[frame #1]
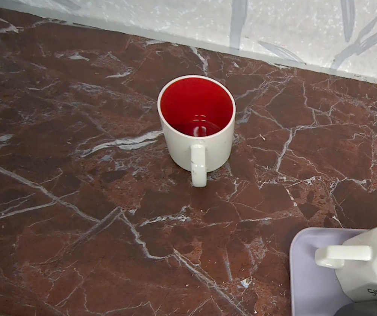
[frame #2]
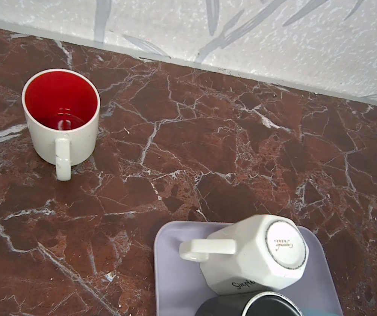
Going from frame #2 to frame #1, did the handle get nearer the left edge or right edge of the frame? Right edge.
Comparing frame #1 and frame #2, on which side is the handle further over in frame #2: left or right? Left.
